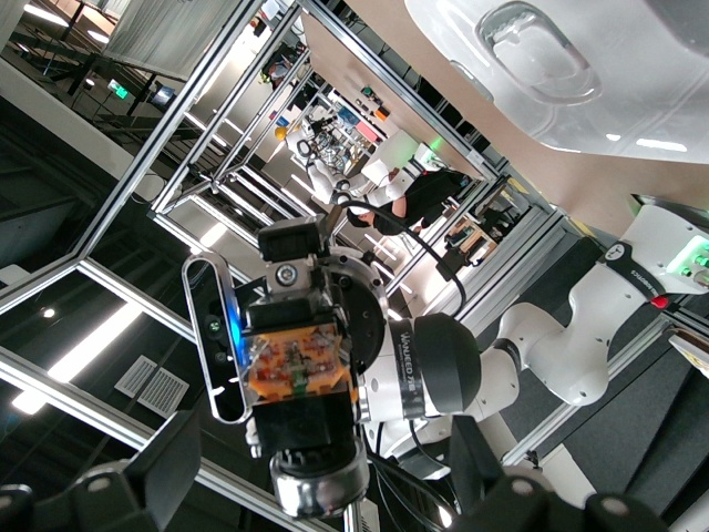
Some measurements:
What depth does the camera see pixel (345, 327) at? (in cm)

17.9

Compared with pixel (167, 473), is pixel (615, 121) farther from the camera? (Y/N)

Y

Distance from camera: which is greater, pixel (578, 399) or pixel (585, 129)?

pixel (578, 399)

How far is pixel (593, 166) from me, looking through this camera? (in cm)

89.6

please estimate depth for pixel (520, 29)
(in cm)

30.8

